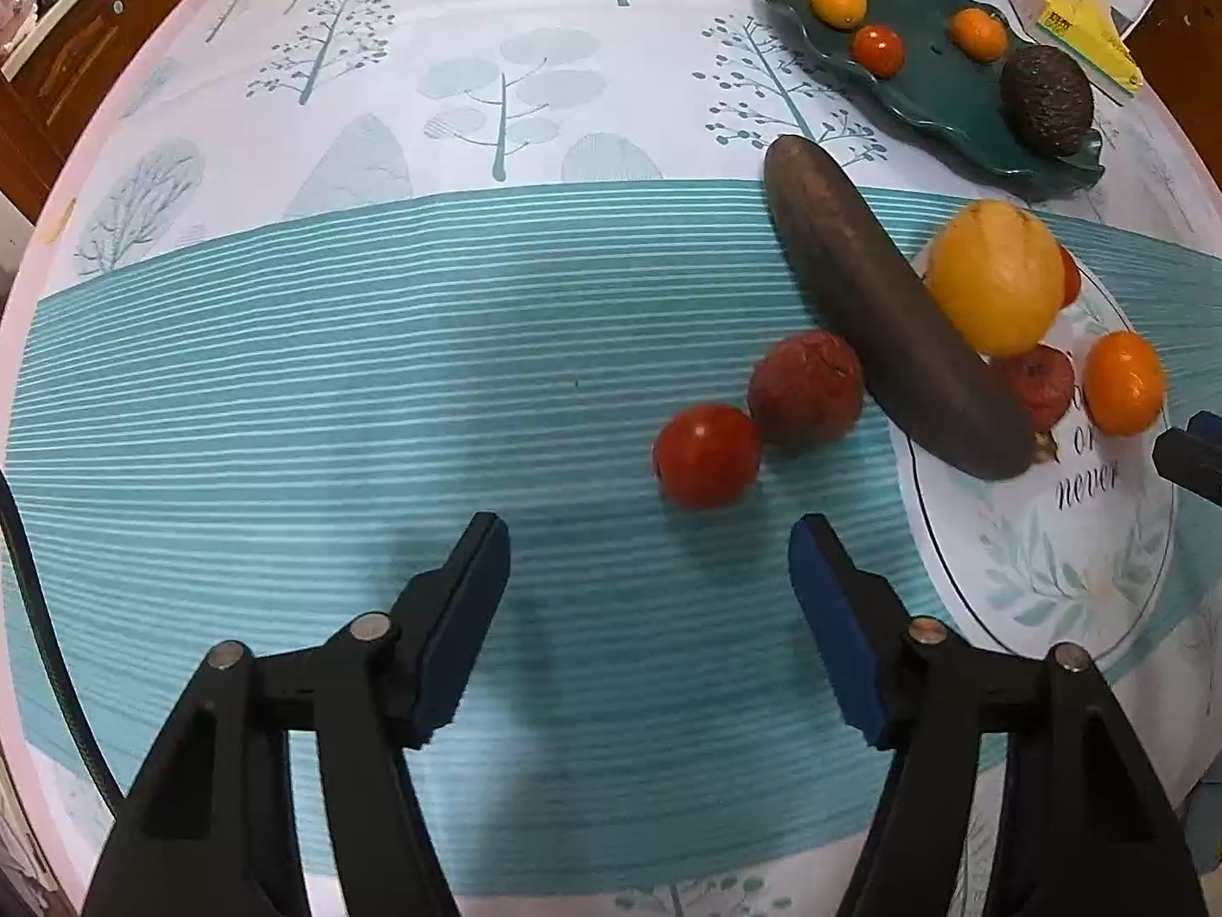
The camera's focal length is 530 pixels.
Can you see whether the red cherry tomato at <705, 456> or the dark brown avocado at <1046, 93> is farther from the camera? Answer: The dark brown avocado.
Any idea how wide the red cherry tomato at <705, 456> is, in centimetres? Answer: ~2.7 centimeters.
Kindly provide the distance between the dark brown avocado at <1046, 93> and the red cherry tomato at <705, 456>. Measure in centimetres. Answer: ~27.1 centimeters.
